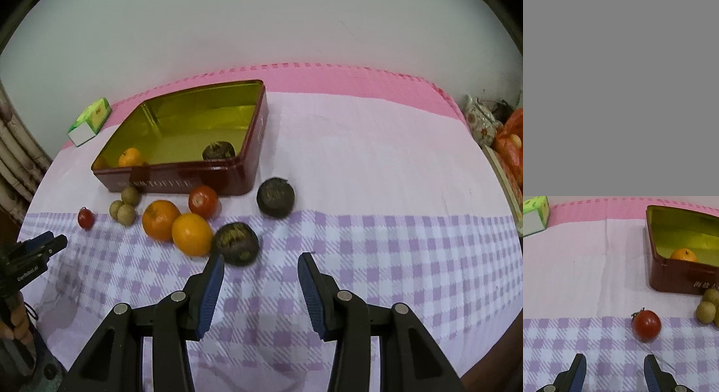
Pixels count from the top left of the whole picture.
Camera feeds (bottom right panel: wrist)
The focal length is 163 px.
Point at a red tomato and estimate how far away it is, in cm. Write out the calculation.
Position in the image: (646, 325)
Opposite edges: (638, 311), (654, 339)
Size in the image = sqrt((654 - 638)^2 + (339 - 311)^2) = 32 px
Real size ≈ 3.1 cm
Depth = focal length * real size / size in the image = 163 * 3.1 / 32 = 15.8 cm
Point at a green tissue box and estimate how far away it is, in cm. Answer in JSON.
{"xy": [526, 218], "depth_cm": 27.6}
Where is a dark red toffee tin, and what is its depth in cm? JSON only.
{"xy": [706, 285], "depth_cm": 17.6}
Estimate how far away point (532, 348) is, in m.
0.166
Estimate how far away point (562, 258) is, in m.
0.246
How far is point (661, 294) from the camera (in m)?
0.197
